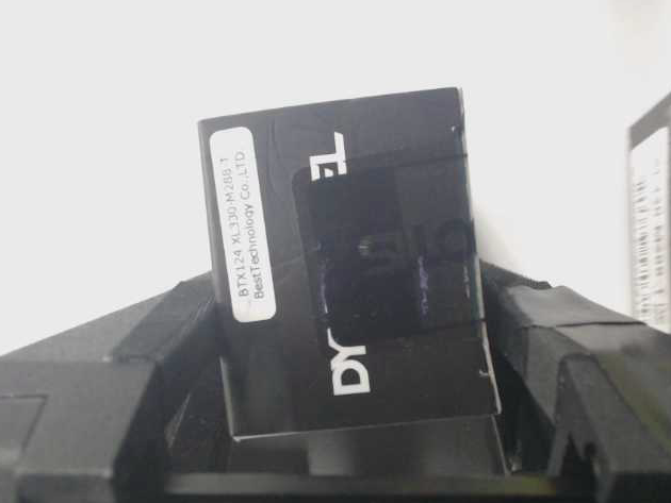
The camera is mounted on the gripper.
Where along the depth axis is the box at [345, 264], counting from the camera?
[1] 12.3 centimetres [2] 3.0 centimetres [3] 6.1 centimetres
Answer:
1
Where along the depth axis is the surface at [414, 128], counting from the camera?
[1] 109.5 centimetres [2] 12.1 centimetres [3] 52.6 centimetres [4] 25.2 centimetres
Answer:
2
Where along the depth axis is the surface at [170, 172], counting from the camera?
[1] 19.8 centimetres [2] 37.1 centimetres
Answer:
1
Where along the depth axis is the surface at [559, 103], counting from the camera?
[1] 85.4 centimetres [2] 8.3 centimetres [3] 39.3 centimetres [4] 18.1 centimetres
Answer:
4
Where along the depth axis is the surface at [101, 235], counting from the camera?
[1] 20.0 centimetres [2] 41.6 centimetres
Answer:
1
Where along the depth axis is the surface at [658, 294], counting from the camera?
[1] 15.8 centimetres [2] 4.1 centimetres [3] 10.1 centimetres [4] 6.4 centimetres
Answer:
1
